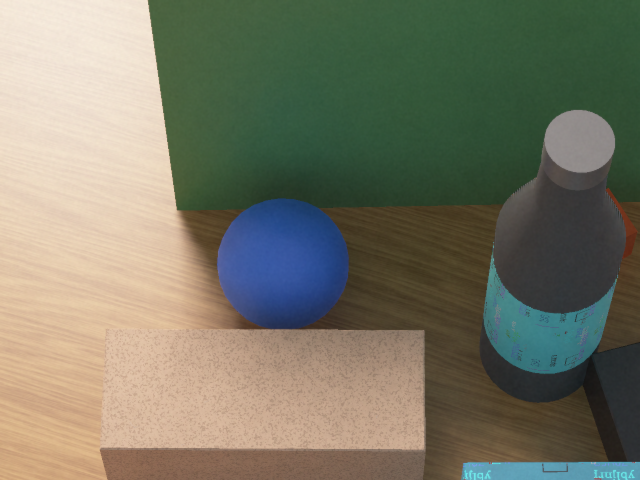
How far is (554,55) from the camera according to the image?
1108 millimetres

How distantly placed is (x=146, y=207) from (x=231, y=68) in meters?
0.161

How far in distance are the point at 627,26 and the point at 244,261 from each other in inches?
8.92

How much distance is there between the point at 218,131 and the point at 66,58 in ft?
0.510

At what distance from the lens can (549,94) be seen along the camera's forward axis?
44.99 inches

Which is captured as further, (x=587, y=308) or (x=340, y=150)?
(x=340, y=150)

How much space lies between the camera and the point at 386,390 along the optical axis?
113.8cm

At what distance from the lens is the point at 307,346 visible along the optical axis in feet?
3.766

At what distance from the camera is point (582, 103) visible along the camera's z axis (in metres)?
1.152

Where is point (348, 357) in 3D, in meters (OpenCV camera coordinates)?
(0.014, 0.057, 1.145)

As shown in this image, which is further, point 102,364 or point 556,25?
point 102,364

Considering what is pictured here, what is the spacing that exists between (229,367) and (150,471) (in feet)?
0.214

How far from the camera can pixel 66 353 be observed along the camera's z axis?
3.996 feet

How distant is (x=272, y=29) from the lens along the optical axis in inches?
42.58

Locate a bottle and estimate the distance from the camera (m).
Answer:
(554, 265), 1.068 m

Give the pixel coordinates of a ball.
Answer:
[283,264]

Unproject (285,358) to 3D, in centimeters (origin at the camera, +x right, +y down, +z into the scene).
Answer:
(-1.7, 5.7, 114.5)

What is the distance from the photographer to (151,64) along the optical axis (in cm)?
128.9

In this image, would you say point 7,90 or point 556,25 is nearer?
point 556,25
